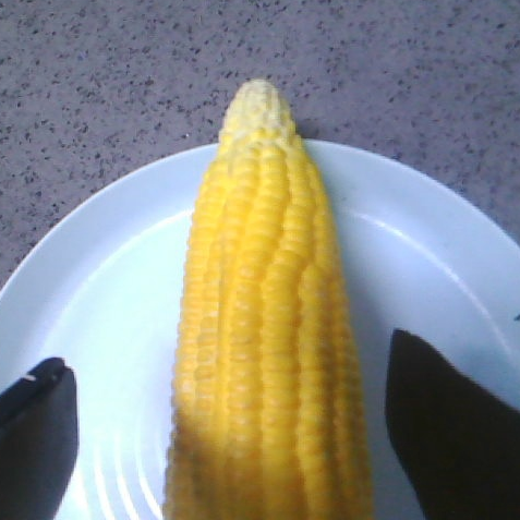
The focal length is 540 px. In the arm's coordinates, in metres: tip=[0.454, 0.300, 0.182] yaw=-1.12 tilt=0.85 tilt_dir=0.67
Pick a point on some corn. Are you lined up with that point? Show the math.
Corn: pixel (267, 446)
Going straight down, the gripper lands at: (249, 401)
Gap right in the picture ≈ 0.003 m
Gap up in the picture ≈ -0.009 m
Picture right, in the arm's axes = (cos(yaw), sin(yaw)) = (cos(-1.12), sin(-1.12)) = (0.436, -0.900)
Picture up, in the arm's axes = (-sin(yaw), cos(yaw)) = (0.900, 0.436)
Move = gap right × picture right + gap up × picture up = 0.003 × (0.436, -0.900) + (-0.009) × (0.900, 0.436) = (-0.007, -0.007) m
New position = tip + move = (0.454, 0.300) + (-0.007, -0.007) = (0.447, 0.293) m
Distance to move = √((-0.007)² + (-0.007)²) = 0.010 m
Lined up (within 0.02 m)? 0.010 < 0.02, so yes
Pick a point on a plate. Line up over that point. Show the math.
Plate: pixel (435, 271)
Going straight down, the gripper lands at: (249, 401)
Gap right in the picture ≈ 0.051 m
Gap up in the picture ≈ 0.043 m
Picture right, in the arm's axes = (cos(yaw), sin(yaw)) = (cos(-1.12), sin(-1.12)) = (0.436, -0.900)
Picture up, in the arm's axes = (-sin(yaw), cos(yaw)) = (0.900, 0.436)
Move = gap right × picture right + gap up × picture up = 0.051 × (0.436, -0.900) + 0.043 × (0.900, 0.436) = (0.061, -0.027) m
New position = tip + move = (0.454, 0.300) + (0.061, -0.027) = (0.515, 0.273) m
Distance to move = √(0.061² + (-0.027)²) = 0.067 m
Already lined up (within 0.02 m)? 0.067 ≥ 0.02, so no
